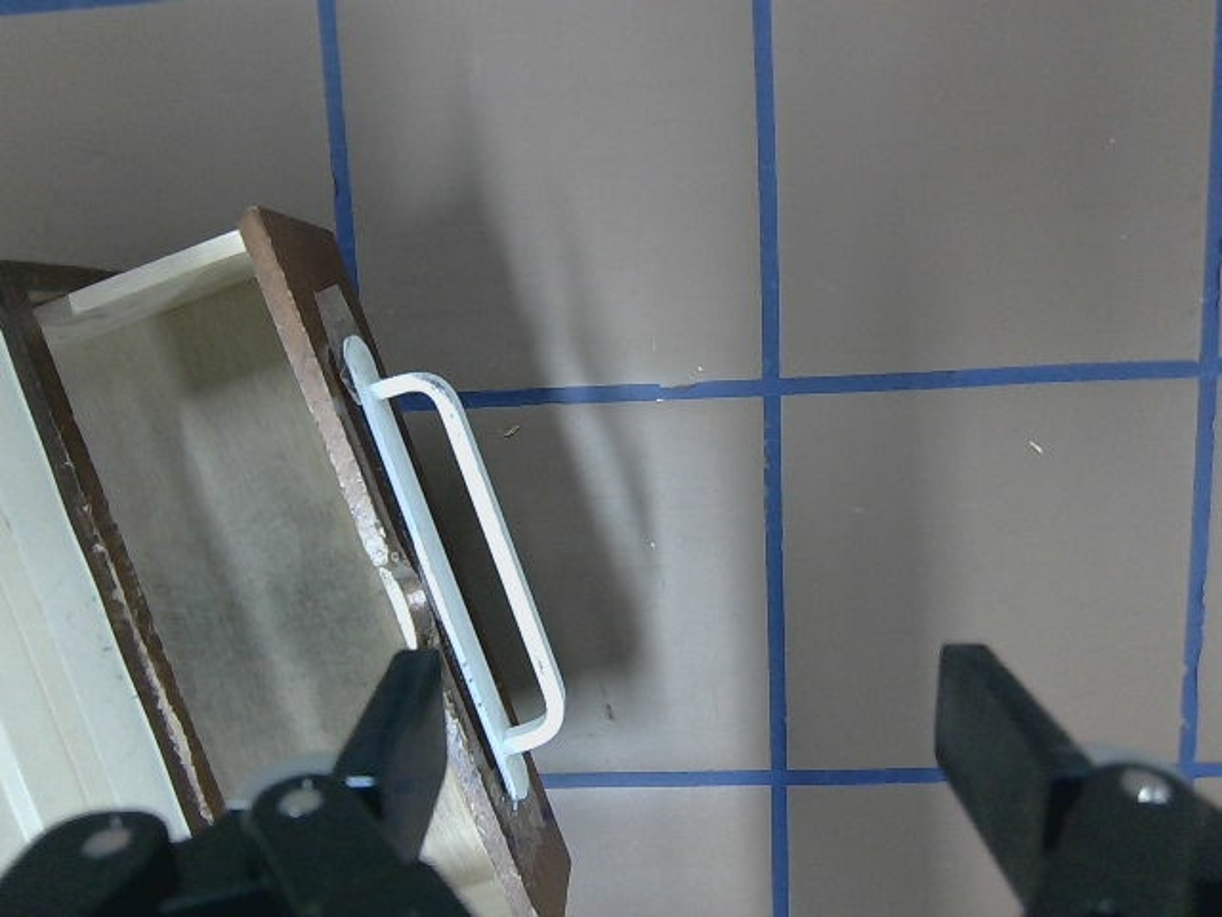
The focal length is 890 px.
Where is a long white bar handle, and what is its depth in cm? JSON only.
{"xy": [510, 740], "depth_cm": 38.3}
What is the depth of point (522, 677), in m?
0.540
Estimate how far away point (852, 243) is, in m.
0.492
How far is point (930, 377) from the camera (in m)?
0.501
